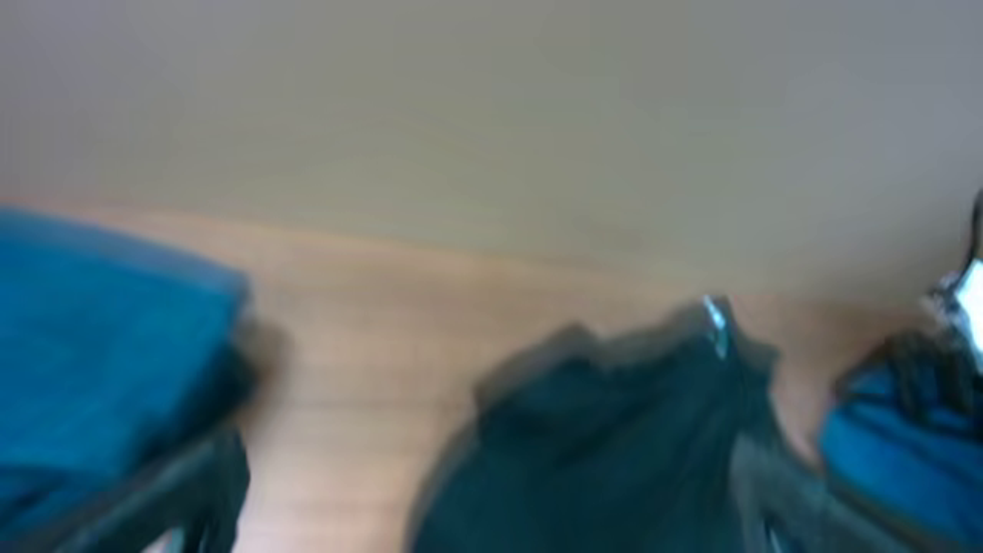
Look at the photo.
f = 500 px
For pointing at the fabric at (x=589, y=470), the required shift in the wrist image is down.
Moving straight along its axis, the tool tip reaches the level of the fabric at (x=589, y=470) after 29 cm.
Aligning the TCP with the fabric at (x=589, y=470) requires a shift to the right.
